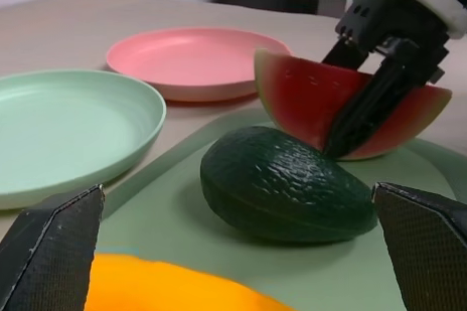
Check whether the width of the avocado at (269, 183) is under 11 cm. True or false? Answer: true
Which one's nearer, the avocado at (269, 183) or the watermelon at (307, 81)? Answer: the avocado
